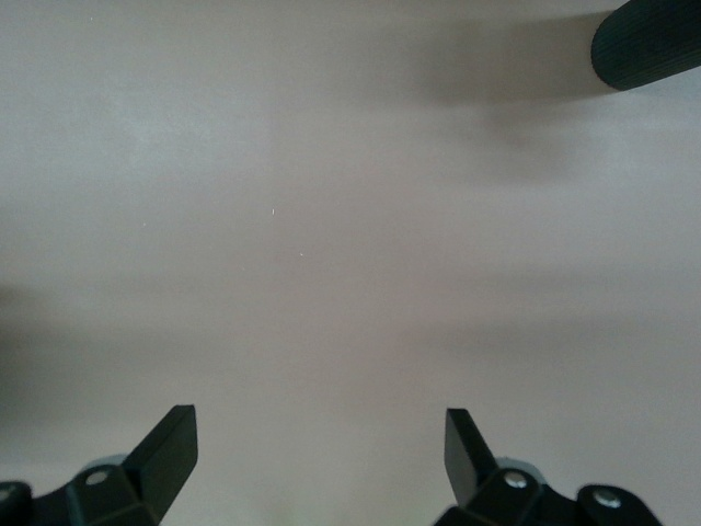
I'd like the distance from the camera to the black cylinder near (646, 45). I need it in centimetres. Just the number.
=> 41.7
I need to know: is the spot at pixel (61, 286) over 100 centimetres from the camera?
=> No.
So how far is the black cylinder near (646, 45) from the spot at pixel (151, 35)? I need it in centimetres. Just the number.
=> 55.3
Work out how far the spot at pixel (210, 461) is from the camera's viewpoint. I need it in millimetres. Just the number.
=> 630
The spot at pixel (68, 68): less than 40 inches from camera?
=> Yes.
